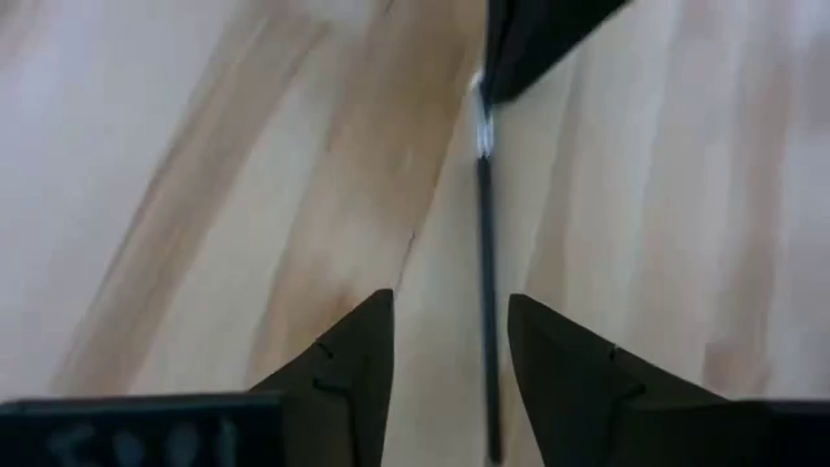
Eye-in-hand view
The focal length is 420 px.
Operator: By how much, and which way, is the black handle located at x=489, y=260 off to the side of the gripper? (in centimetres)
Robot: right by 1.5 centimeters
Operator: How far must the end effector move forward until its tips are level with the black handle located at x=489, y=260? (in centimetres)
Robot: approximately 4.5 centimeters
